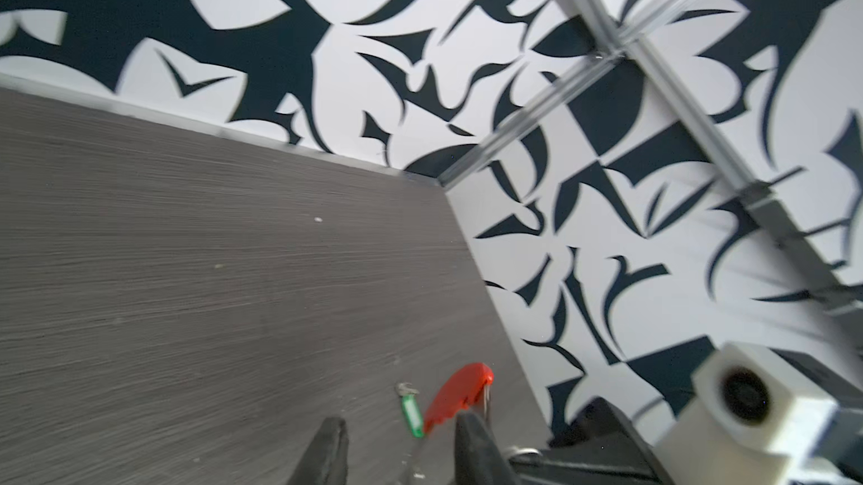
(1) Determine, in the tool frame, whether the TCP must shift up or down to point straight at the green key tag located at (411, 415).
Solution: Down
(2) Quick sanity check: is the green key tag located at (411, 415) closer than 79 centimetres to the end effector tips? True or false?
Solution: True
